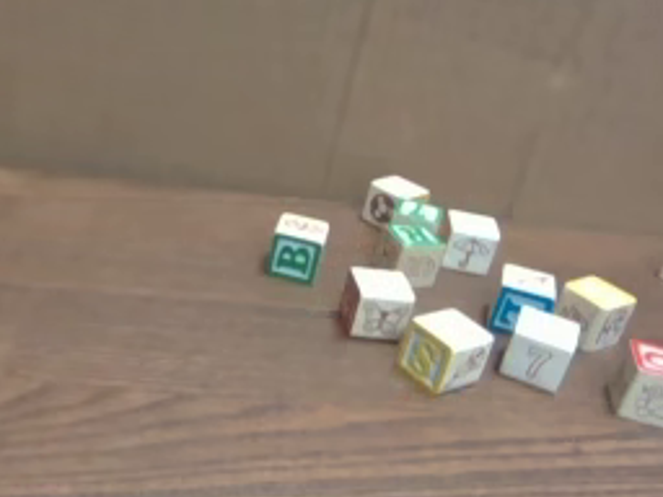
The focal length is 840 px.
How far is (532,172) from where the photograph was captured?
0.68m

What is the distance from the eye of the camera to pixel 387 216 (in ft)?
2.00

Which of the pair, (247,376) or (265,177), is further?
(265,177)

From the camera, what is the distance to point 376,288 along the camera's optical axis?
47.5cm

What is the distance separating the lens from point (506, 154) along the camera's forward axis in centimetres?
67.2

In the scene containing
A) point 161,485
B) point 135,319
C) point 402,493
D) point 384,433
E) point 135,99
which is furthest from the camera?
point 135,99

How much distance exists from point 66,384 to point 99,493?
0.240 ft

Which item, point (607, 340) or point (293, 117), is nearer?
point (607, 340)

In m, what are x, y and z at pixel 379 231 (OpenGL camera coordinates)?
(0.031, 0.011, -0.623)

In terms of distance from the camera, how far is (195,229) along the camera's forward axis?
564 mm

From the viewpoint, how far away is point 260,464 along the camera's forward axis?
36.7 centimetres

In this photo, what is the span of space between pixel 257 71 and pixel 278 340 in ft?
0.75

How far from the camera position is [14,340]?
15.90 inches

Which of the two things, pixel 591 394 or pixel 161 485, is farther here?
pixel 591 394

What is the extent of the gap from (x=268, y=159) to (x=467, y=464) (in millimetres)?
307

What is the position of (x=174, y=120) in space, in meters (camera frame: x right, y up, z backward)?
(-0.115, 0.094, -0.611)

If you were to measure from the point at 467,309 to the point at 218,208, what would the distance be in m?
0.18

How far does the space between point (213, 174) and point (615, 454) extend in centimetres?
33.5

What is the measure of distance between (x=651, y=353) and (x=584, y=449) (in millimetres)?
70

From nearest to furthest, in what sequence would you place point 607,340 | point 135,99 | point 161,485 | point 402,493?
point 161,485, point 402,493, point 607,340, point 135,99

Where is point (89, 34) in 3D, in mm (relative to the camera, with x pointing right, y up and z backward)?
(-168, 150, -572)

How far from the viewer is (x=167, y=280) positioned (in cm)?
49.4

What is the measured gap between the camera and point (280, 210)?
2.035 ft
